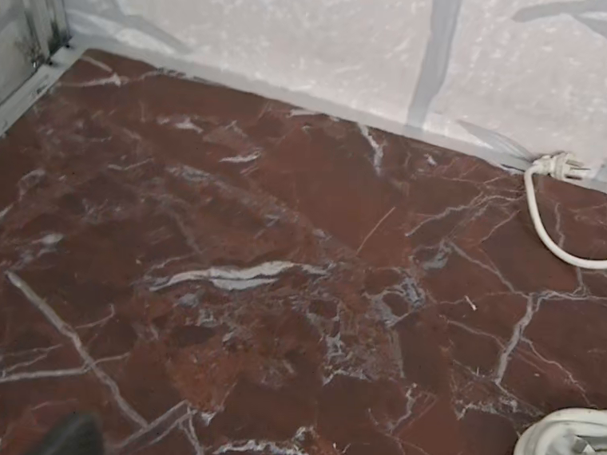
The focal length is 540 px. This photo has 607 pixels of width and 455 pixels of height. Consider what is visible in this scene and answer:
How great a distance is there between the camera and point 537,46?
45.3 centimetres

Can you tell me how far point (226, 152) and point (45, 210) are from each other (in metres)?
0.14

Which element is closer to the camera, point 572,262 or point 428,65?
point 572,262

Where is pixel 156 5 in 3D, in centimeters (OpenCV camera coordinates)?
(-14.5, -21.1, 53.5)

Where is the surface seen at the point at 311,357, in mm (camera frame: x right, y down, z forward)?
(8, 77, 379)

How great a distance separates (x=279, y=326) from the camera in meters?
0.39

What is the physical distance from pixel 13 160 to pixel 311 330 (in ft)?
0.88

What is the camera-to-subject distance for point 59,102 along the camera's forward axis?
1.618ft

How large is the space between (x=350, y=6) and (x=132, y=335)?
0.31 metres

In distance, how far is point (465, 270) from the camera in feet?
1.41

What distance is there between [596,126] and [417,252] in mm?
232

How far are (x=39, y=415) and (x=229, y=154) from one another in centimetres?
22.2

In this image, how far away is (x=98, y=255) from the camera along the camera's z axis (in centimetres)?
41.1

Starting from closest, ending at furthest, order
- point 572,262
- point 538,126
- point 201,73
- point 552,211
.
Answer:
point 572,262 → point 552,211 → point 538,126 → point 201,73

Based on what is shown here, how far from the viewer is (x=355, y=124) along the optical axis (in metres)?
0.52

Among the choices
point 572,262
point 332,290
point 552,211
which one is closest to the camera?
point 332,290

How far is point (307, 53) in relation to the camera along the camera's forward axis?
0.53 metres

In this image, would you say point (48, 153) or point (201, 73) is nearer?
point (48, 153)

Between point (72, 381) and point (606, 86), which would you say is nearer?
point (72, 381)

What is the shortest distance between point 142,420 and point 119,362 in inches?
1.50

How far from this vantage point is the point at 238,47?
545 millimetres

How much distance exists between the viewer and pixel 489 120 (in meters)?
0.52

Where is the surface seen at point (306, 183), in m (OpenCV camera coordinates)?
(0.005, -0.038, 0.467)
